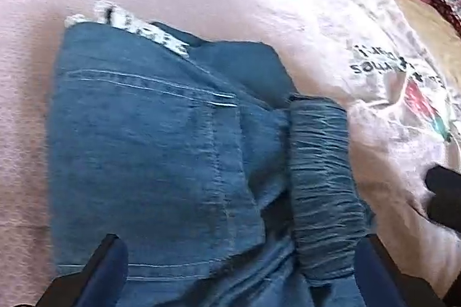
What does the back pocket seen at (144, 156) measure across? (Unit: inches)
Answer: 3.5
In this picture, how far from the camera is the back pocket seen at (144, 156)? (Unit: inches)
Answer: 6.4
